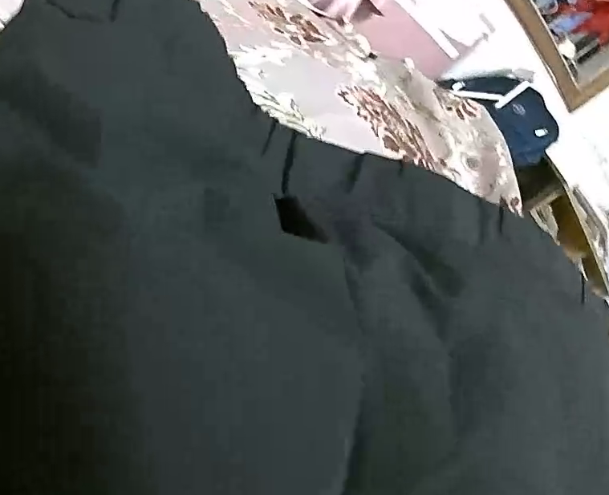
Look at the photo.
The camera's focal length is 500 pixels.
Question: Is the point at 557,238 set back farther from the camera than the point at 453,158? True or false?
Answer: true

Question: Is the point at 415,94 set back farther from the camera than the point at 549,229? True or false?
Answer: false

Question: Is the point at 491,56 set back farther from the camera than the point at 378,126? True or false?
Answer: true

